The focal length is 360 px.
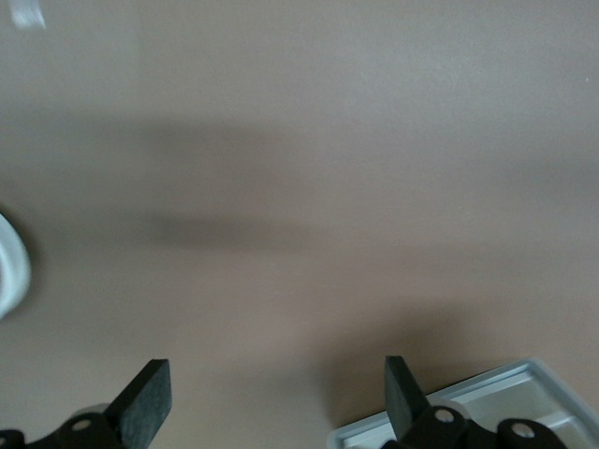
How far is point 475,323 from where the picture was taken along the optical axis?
436mm

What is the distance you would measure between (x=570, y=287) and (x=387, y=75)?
33.1cm

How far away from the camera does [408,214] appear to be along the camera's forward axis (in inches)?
15.11

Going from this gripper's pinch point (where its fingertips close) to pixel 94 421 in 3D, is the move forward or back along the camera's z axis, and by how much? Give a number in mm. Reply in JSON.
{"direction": "back", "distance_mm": 60}

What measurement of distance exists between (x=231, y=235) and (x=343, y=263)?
12.4 cm

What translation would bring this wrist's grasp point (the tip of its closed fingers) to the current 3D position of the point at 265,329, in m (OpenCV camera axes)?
(-0.033, 0.056, 0.261)

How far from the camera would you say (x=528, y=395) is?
1.420 ft

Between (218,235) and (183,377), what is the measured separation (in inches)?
7.67

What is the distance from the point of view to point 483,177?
1.225 ft

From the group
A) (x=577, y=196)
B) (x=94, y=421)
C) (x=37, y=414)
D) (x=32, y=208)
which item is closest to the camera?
(x=94, y=421)

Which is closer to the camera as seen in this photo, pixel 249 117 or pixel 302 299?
pixel 249 117

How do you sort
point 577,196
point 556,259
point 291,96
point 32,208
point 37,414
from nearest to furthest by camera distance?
1. point 291,96
2. point 32,208
3. point 577,196
4. point 556,259
5. point 37,414

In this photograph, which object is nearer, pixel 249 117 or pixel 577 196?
pixel 249 117

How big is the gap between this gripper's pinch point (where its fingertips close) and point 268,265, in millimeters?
234

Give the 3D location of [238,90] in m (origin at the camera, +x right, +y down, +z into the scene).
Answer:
(-0.059, -0.127, 0.333)

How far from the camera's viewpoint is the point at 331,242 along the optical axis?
39.0cm

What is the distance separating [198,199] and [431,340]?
1.049ft

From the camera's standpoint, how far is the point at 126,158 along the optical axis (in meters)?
0.35

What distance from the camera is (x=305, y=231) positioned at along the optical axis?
384 mm

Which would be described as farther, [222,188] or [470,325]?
[470,325]

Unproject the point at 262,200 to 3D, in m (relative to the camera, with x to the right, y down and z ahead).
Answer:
(-0.041, -0.028, 0.370)

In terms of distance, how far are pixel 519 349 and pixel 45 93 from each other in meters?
0.59

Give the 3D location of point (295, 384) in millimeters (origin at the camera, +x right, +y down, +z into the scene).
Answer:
(-9, 197, 456)

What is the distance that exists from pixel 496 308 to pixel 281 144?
318 millimetres

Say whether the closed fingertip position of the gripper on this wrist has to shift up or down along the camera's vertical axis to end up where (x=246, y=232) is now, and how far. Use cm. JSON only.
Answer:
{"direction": "up", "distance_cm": 5.8}

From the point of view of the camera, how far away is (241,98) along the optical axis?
0.34m

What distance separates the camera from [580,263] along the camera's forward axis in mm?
414
